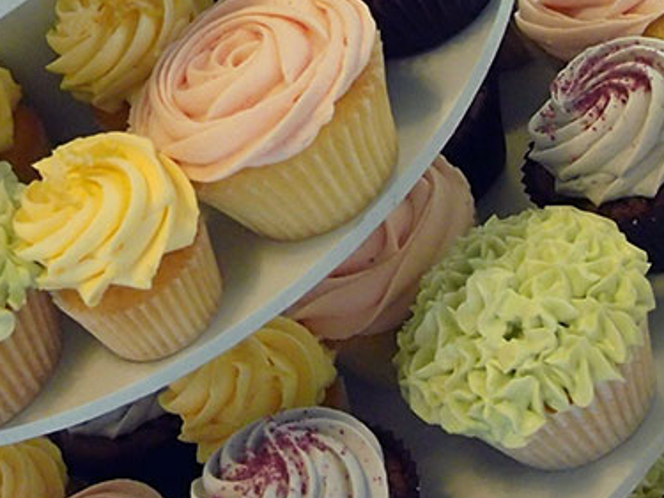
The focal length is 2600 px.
Q1. Any idea how wide the yellow frosted cupcake at pixel (121, 245) is?
(A) 0.7 inches
(B) 1.8 inches
(C) 0.4 inches
(D) 1.1 inches
A1. B

Q2. How about the peach swirl cupcake at pixel (275, 107), does it exceed 1 inch across?
(A) No
(B) Yes
A2. B

